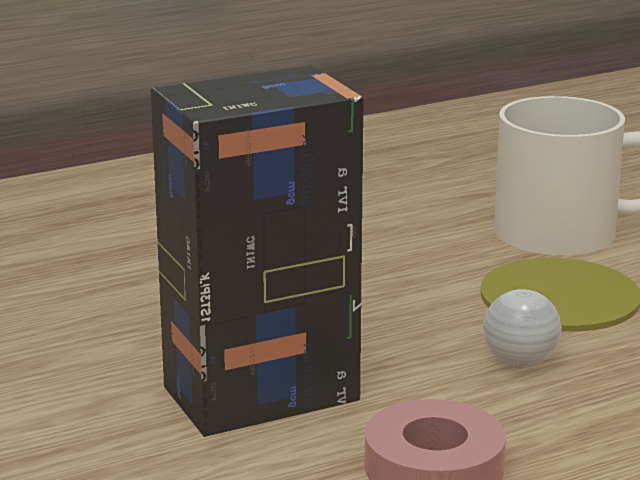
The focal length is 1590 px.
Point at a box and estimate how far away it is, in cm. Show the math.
Pixel: (259, 245)
Endpoints: (256, 73), (271, 420)
Size in the image = sqrt((271 - 256)^2 + (420 - 73)^2) = 347 px
True size: about 17.9 cm
Distance = focal length * true size / size in the image = 1590 * 17.9 / 347 = 82.0 cm
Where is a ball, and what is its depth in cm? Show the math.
Pixel: (522, 328)
Endpoints: (483, 328), (560, 328)
Size in the image = 560 - 483 = 77 px
True size: about 4.2 cm
Distance = focal length * true size / size in the image = 1590 * 4.2 / 77 = 86.7 cm
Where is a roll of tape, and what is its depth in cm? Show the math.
Pixel: (434, 442)
Endpoints: (365, 439), (505, 439)
Size in the image = 505 - 365 = 140 px
True size: about 6.8 cm
Distance = focal length * true size / size in the image = 1590 * 6.8 / 140 = 77.2 cm
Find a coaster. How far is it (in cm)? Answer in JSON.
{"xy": [569, 290], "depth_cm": 96.4}
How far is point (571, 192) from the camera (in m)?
1.005
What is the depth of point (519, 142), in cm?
100.6
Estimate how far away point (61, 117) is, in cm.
122.9
